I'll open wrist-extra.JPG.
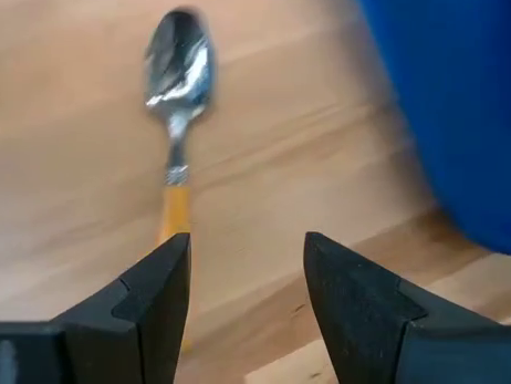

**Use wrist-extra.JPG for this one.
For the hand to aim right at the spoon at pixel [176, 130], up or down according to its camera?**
Up.

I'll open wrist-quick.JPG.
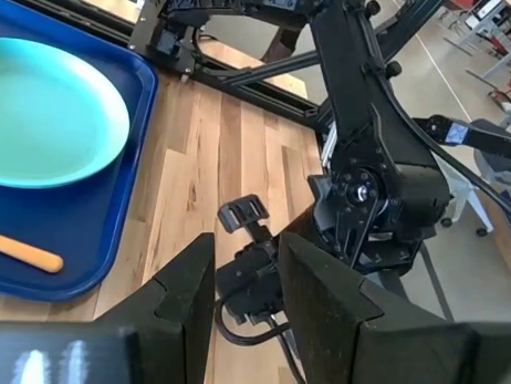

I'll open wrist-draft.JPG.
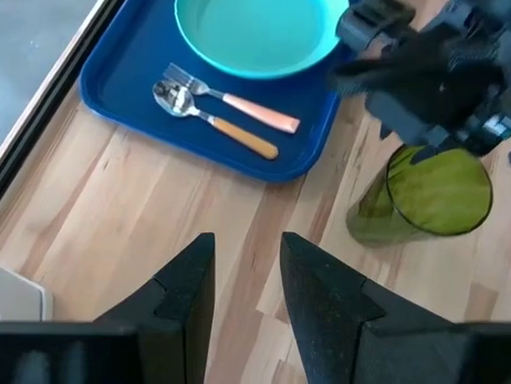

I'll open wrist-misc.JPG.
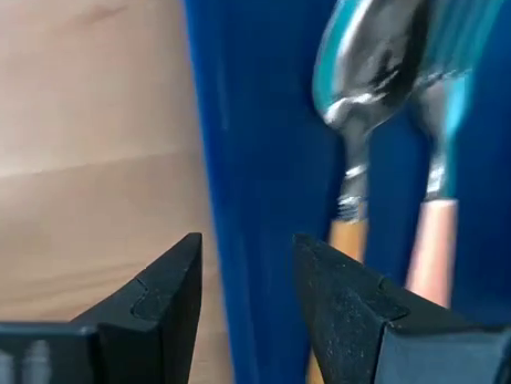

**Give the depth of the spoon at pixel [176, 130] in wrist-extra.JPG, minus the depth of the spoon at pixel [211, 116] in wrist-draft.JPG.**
-0.285 meters.

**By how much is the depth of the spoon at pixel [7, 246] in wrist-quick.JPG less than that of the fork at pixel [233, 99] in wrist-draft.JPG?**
0.129 meters.

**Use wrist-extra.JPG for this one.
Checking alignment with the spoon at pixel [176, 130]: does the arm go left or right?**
Left.

